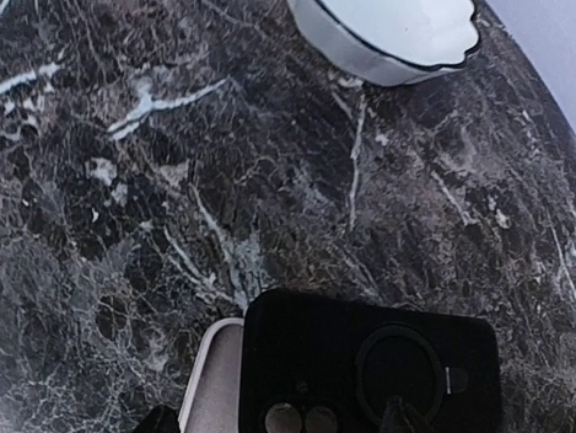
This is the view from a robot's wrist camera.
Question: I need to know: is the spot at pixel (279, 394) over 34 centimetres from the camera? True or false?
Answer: false

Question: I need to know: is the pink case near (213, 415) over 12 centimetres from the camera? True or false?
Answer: true

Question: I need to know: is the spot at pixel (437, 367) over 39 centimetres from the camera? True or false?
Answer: false

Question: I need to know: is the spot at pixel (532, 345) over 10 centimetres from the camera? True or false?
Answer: true

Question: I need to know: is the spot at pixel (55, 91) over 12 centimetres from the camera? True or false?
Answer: true

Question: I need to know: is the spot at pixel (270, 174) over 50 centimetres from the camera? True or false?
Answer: false

